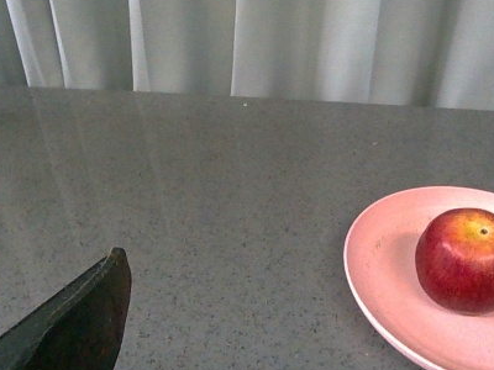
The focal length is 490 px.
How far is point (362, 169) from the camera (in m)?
0.58
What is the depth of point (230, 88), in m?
0.77
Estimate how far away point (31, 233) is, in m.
0.48
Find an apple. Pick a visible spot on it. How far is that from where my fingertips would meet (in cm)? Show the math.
Where the fingertips would meet: pixel (321, 270), depth ≈ 10.2 cm
Apple: pixel (469, 257), depth ≈ 35.7 cm
Ahead = object depth - fingertip depth = 35.7 - 10.2 = 25.5 cm
Right of the fingertips ≈ 13.0 cm
Down from the fingertips ≈ 4.5 cm
Distance = √(ahead² + right² + down²) = √(25.5² + 13.0² + 4.5²) = 29.0 cm
